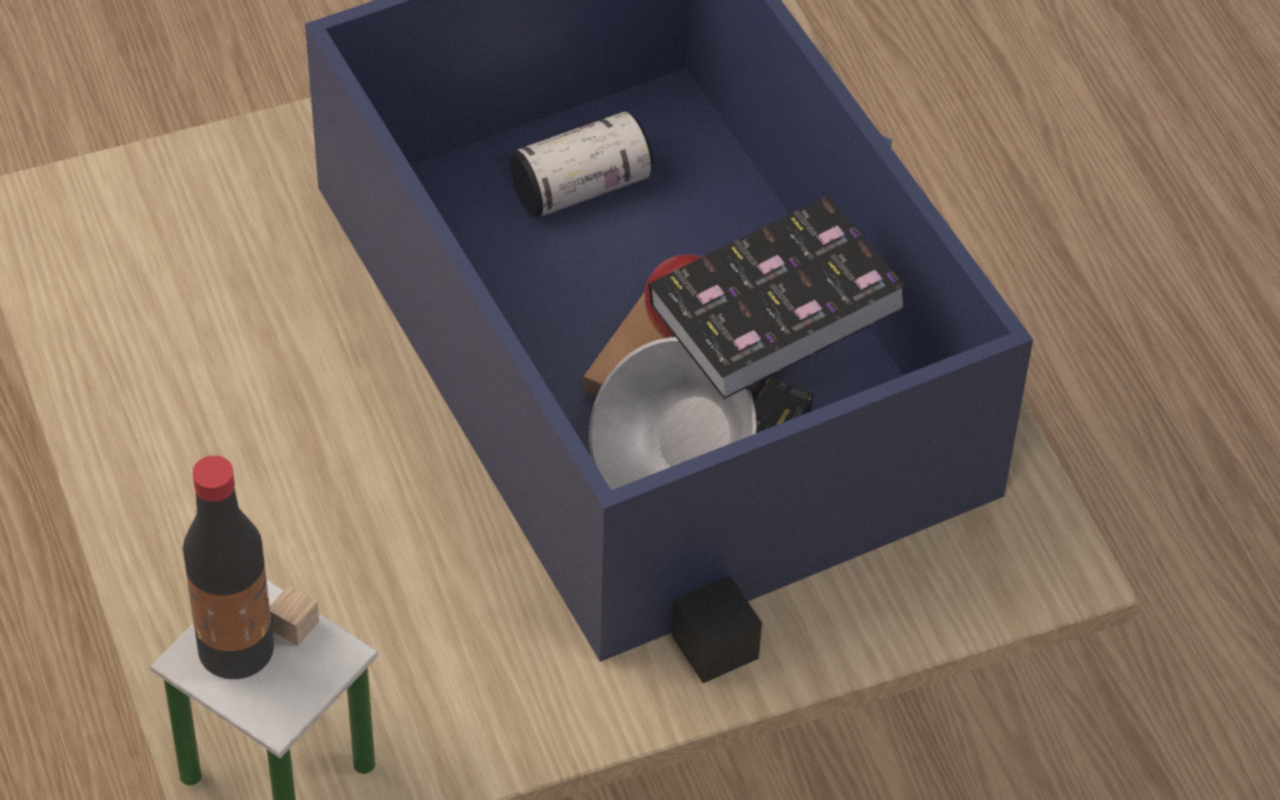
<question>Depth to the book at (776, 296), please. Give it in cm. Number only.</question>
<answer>280</answer>
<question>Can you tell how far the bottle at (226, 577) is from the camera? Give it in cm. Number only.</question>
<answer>246</answer>
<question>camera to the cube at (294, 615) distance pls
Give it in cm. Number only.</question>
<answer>257</answer>
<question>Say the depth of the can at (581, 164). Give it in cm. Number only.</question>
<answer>306</answer>
